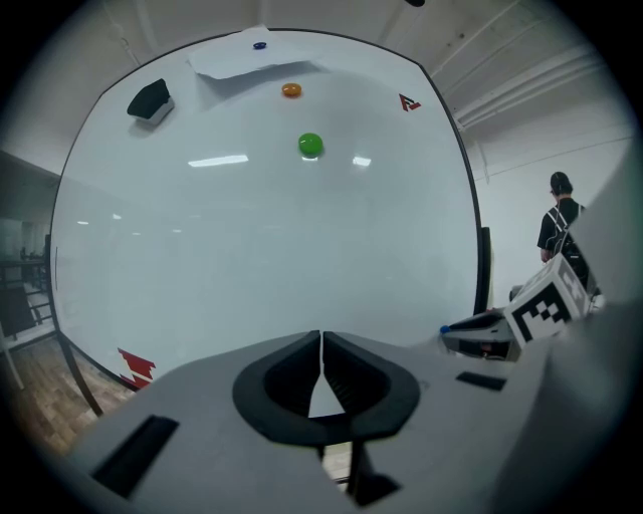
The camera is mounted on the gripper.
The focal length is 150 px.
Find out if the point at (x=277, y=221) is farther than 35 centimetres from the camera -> no
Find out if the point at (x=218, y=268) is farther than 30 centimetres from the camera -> no
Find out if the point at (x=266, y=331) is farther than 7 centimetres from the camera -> yes
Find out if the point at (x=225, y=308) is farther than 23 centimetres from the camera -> no
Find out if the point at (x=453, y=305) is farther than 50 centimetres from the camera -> no
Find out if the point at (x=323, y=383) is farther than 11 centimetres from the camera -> yes
